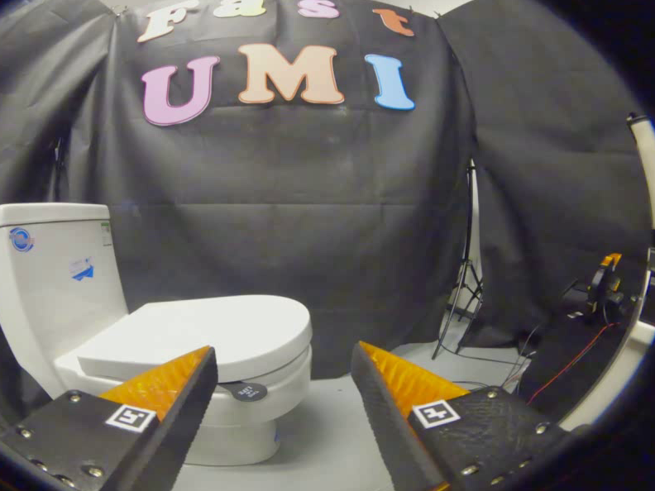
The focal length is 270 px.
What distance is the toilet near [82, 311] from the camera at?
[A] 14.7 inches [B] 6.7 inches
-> A
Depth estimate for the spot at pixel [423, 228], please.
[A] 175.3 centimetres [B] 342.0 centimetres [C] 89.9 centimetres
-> C
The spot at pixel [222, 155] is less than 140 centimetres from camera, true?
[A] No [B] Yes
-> B
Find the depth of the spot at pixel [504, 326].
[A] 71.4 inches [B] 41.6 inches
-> B
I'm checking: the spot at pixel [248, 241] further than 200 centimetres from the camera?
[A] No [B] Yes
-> A
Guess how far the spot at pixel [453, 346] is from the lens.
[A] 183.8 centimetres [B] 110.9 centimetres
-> B
